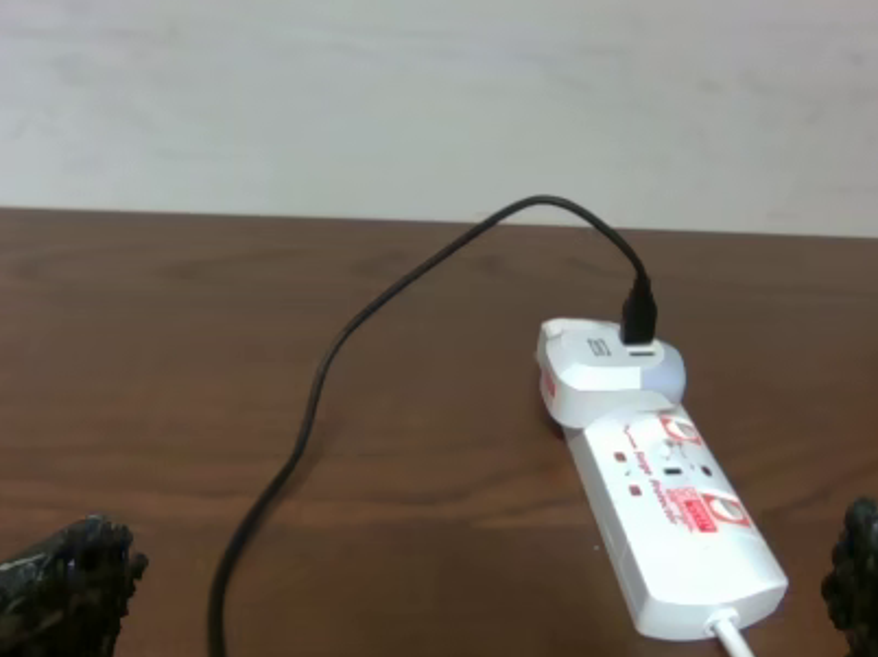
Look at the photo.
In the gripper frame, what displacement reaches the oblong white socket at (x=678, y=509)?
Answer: right: 0.091 m; down: 0.128 m; forward: 0.171 m
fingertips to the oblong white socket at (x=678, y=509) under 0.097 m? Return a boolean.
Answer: false
